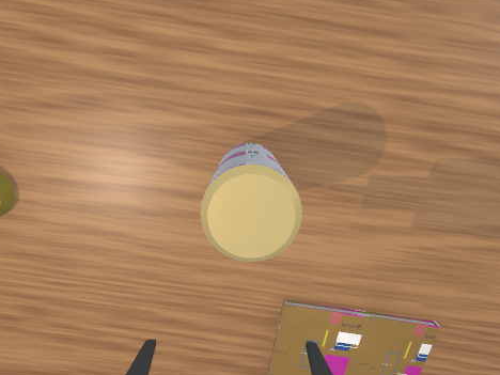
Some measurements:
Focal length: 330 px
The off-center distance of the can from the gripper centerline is 0.4 inches right.
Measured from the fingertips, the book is 10.7 inches away.
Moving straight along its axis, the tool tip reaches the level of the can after 2.1 inches.
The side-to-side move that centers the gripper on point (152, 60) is 2.6 inches left.
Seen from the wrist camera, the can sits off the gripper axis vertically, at 1.5 inches up.
